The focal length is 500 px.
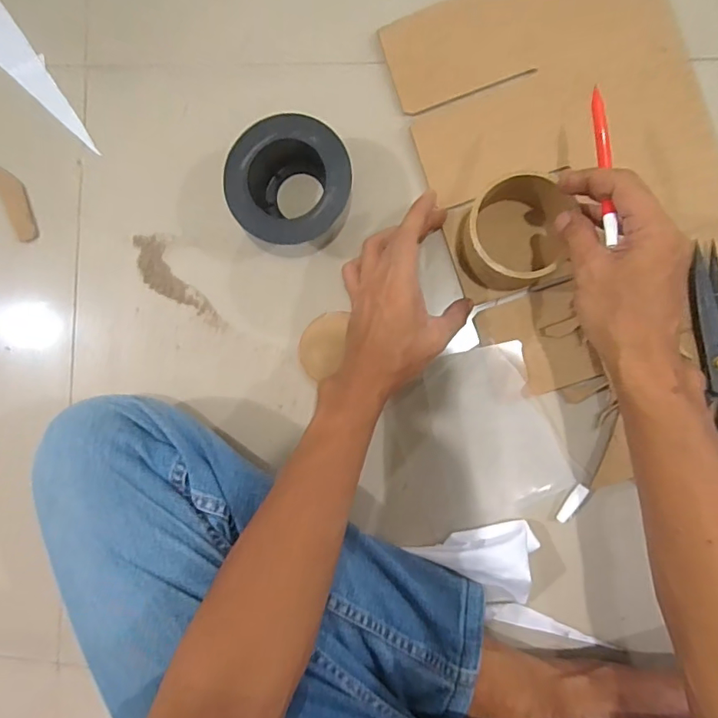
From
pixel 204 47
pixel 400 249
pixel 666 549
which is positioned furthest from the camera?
pixel 204 47

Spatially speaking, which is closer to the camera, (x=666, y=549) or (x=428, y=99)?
(x=666, y=549)

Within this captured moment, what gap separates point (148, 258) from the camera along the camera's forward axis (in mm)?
493

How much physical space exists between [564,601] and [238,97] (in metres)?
0.56

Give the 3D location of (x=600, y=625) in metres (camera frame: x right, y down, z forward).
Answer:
(0.217, 0.240, 0.445)

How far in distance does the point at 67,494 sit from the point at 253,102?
38.1 cm

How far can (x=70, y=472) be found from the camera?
14.60 inches

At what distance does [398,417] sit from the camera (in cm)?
45.9

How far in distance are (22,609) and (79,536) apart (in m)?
0.24

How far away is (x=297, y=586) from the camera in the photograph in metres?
0.33

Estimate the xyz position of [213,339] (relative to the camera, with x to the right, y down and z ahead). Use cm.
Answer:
(-14.2, -1.9, 48.5)

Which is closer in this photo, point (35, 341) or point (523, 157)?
point (523, 157)

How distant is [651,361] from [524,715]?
298 mm

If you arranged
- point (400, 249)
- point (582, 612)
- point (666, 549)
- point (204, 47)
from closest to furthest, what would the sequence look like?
point (666, 549) < point (400, 249) < point (582, 612) < point (204, 47)

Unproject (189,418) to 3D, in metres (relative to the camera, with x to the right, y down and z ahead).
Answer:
(-0.149, 0.052, 0.439)

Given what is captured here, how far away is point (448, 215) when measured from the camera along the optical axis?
0.45m

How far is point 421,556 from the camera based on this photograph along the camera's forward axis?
0.44 metres

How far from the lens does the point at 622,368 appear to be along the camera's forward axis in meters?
0.32

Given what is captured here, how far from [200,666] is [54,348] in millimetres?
355

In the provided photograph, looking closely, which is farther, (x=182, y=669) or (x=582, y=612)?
(x=582, y=612)

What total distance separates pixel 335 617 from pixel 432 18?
1.733 ft

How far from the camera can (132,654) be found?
1.170 ft

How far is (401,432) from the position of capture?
46.1 centimetres
